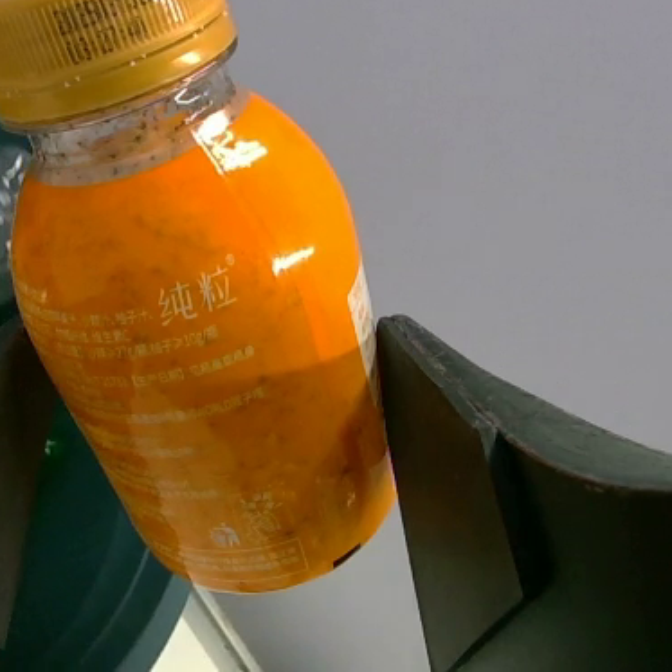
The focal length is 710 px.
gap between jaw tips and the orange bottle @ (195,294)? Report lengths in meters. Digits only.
0.051
